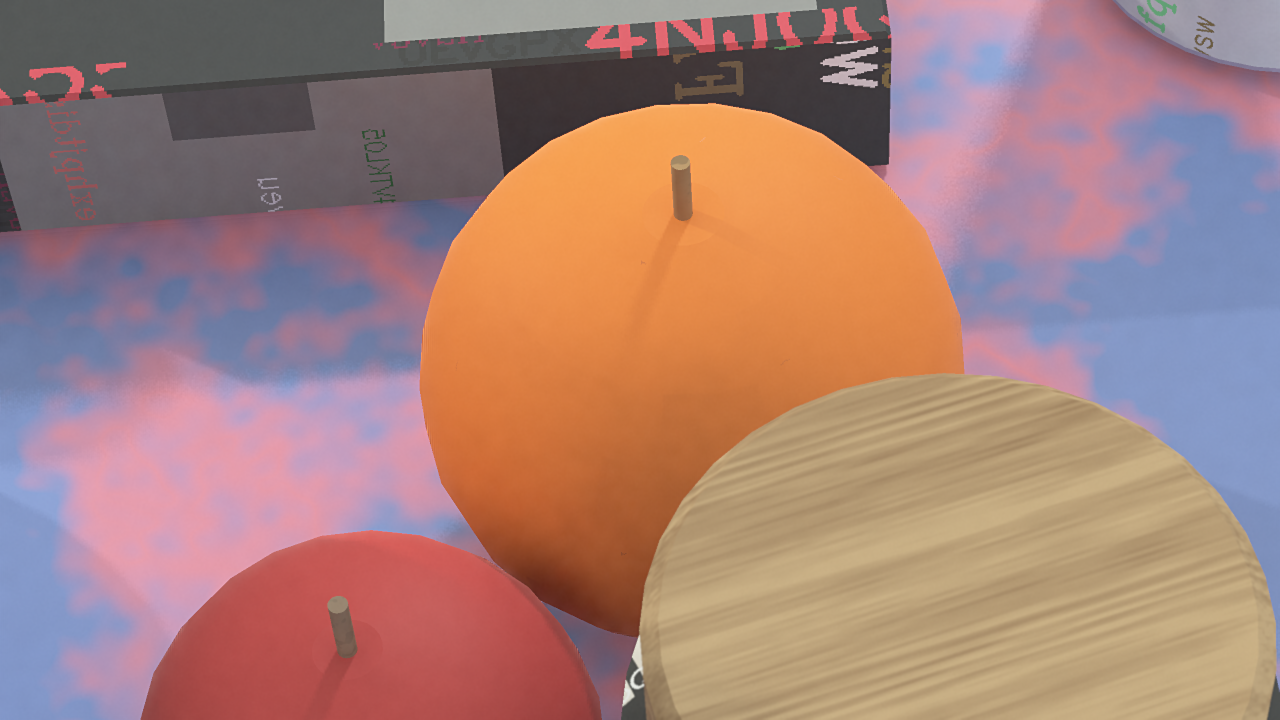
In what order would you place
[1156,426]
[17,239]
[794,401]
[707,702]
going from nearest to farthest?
1. [707,702]
2. [794,401]
3. [1156,426]
4. [17,239]

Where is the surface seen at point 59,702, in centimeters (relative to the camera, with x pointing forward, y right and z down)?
(47.6, -8.2, 4.9)

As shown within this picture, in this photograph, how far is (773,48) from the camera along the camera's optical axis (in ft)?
1.66

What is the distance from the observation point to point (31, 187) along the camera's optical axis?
1.706 ft

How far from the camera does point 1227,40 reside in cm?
52.9

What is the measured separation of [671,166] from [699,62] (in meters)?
0.08

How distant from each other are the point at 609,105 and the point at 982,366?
0.07 m

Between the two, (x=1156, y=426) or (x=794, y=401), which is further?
(x=1156, y=426)

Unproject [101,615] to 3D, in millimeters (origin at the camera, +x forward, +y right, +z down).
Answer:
(484, -78, 37)

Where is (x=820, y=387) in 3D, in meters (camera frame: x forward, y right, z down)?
(0.429, 0.023, 0.004)

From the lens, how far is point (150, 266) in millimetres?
523

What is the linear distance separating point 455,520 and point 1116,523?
0.16 meters

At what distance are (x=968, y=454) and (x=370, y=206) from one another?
0.20m

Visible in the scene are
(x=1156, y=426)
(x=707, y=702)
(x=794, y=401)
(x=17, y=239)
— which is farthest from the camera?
(x=17, y=239)

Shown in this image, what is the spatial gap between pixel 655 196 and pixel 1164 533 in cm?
11.3

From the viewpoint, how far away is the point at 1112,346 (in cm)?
50.5

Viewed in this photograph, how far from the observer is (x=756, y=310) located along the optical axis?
428 millimetres

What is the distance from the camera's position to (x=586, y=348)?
0.43m

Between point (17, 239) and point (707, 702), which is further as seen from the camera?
point (17, 239)

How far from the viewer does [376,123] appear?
513 mm

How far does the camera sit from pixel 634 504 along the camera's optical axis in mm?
430
